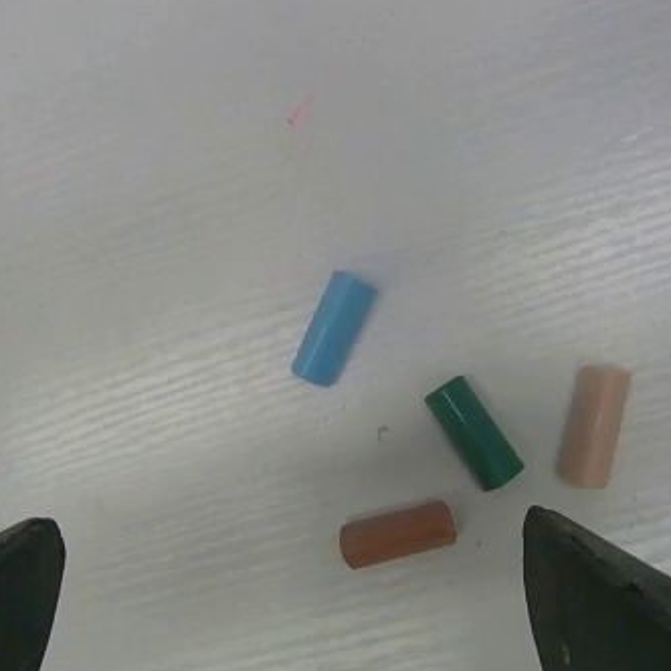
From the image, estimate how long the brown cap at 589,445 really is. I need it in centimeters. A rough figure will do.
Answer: 3
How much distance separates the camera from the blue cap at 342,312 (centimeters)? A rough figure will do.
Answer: 21
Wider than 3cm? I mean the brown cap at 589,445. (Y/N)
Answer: N
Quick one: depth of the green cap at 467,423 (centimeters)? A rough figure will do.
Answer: 21
